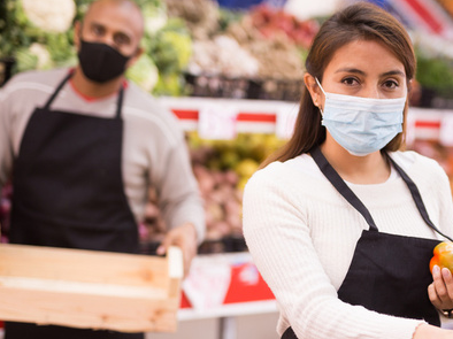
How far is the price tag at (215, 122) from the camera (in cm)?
336.3
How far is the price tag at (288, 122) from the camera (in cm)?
354.9
